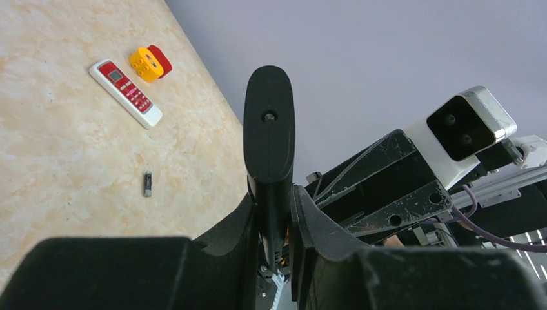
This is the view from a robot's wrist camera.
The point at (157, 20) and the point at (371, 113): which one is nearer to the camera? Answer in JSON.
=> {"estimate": "point at (157, 20)"}
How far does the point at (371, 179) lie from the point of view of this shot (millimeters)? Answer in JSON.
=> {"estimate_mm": 220}
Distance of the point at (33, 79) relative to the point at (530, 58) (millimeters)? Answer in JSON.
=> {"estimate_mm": 1028}
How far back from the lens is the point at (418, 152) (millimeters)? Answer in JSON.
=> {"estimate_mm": 209}
